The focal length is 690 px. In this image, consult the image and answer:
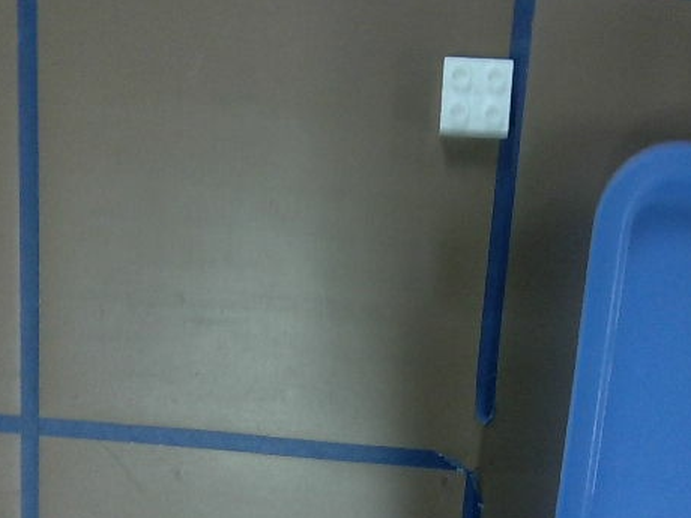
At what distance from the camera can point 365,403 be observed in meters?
0.35

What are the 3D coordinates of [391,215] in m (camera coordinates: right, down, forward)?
(0.022, -0.021, 0.335)

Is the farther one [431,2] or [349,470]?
[349,470]

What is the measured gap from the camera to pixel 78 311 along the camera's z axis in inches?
14.02

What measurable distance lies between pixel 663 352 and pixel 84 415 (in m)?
0.29

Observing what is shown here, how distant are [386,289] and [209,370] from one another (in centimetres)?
9.8

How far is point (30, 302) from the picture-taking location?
0.36 metres

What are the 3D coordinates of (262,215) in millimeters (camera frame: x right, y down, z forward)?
(-40, -21, 342)

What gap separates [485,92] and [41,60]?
20.9 cm

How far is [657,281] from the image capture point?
31.5 cm

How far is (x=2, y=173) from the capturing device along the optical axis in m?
0.35

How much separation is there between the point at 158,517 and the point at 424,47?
10.66 inches

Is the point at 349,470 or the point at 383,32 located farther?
the point at 349,470

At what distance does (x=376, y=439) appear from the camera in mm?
347

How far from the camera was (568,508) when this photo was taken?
1.014 feet

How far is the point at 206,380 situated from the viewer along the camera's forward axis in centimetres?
35.3

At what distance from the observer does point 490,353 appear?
0.34 metres

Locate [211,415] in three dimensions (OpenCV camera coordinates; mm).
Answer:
(-68, 79, 355)

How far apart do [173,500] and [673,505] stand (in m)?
0.26

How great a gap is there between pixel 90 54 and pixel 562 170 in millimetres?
229
